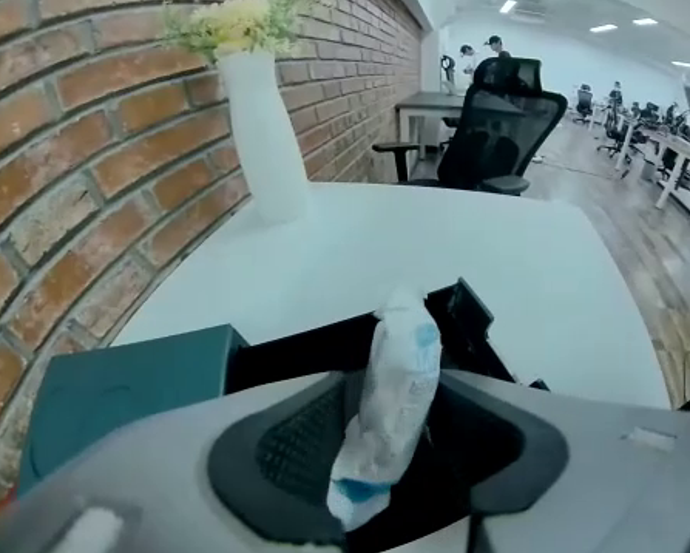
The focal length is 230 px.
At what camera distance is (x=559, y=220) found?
0.863ft

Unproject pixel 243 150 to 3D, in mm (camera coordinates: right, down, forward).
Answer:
(-144, -169, 287)

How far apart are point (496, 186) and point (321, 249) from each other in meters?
0.578

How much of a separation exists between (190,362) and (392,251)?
0.744 feet

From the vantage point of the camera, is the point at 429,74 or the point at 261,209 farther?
the point at 429,74

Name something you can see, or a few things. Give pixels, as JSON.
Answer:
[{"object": "black box", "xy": [479, 320]}]

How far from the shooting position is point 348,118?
0.737m

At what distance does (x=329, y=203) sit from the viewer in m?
0.383

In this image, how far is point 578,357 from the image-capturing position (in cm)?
13.9

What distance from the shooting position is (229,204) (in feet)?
1.320

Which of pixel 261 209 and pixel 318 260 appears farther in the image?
pixel 261 209

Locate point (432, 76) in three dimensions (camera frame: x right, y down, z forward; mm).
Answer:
(869, -2137, 1864)

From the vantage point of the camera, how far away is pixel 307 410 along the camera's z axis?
7.0 centimetres

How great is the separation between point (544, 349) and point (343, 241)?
254 millimetres

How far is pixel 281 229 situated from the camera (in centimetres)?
34.7

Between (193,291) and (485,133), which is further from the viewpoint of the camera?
(485,133)

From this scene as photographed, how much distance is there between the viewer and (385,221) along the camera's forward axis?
320 millimetres

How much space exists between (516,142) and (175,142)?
3.785ft
